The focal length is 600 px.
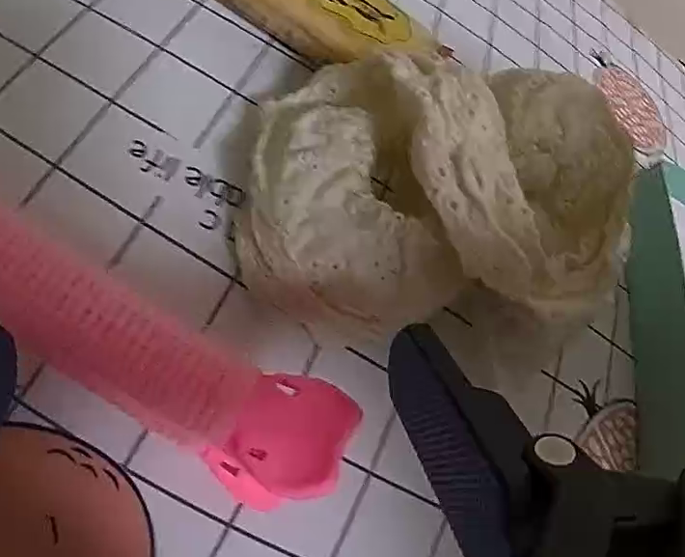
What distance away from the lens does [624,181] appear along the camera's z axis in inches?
6.45

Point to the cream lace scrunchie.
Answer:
[433,199]

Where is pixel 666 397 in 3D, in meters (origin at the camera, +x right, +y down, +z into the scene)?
(0.127, 0.049, 0.202)

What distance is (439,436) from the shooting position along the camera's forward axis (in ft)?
0.33

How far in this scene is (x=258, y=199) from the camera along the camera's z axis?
154mm

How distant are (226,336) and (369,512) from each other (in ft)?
0.20

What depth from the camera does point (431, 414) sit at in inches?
4.00

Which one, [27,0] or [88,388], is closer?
[88,388]

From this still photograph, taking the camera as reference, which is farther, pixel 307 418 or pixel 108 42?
pixel 108 42

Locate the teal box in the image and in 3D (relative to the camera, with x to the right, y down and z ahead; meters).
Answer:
(649, 286), at (0.130, 0.008, 0.225)

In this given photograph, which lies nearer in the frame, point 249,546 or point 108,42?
point 249,546

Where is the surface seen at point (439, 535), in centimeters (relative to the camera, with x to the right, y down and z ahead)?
(3.1, 7.3, 15.8)

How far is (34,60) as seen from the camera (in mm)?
152

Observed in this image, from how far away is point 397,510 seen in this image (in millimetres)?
155

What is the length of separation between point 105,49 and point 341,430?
0.437ft

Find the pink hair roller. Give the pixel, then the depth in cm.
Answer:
(105, 324), 11.7 cm

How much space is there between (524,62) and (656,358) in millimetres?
153

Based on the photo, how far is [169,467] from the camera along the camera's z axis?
0.432 feet

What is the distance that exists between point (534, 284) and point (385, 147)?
54 millimetres

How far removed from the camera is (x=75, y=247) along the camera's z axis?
140 mm
